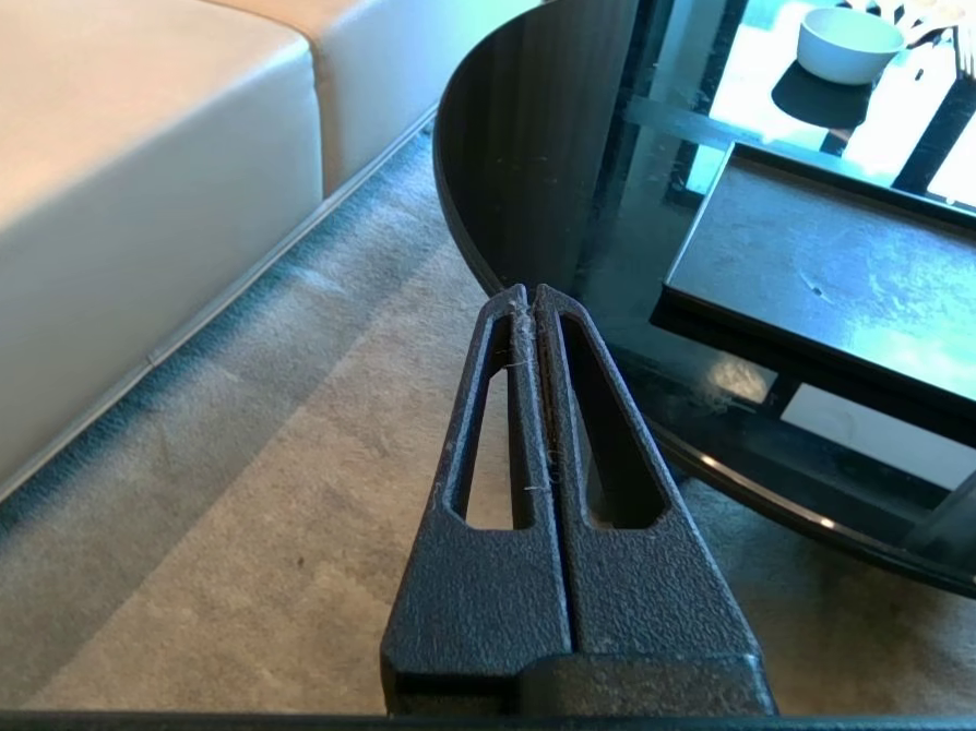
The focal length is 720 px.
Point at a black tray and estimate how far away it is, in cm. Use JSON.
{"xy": [942, 314], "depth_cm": 55.9}
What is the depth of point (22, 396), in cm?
71.8
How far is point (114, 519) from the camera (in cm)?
89.1
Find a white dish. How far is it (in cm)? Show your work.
Position in the image: (849, 42)
Endpoints: (801, 33), (890, 59)
Size in the image = √((890 − 801)² + (59 − 33)²) = 93 px
Actual size ≈ 10.3 cm
Depth = focal length × actual size ÷ size in the image = 720 × 10.3 ÷ 93 = 79.7 cm
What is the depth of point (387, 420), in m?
1.03
